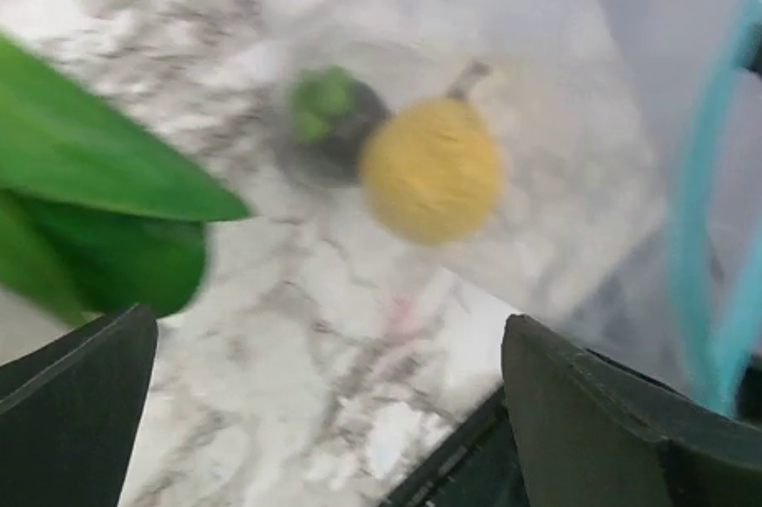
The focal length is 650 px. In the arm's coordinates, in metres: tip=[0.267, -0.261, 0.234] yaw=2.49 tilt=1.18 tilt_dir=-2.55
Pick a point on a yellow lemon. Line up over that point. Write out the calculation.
Yellow lemon: at (432, 170)
Spot straight below the gripper: (68, 353)
Error right in the image ≈ 0.138 m
Error up in the image ≈ 0.091 m
Image right, in the arm's axes = (cos(yaw), sin(yaw)) = (cos(2.49), sin(2.49)) = (-0.795, 0.606)
Image up, in the arm's axes = (-sin(yaw), cos(yaw)) = (-0.606, -0.795)
Move = error right · image right + error up · image up = 0.138 · (-0.795, 0.606) + 0.091 · (-0.606, -0.795) = (-0.165, 0.011) m
New position = tip + move = (0.267, -0.261) + (-0.165, 0.011) = (0.102, -0.250) m
Length of the move = √((-0.165)² + 0.011²) = 0.165 m
Lined up before the move (within 0.02 m)? 0.165 ≥ 0.02, so no
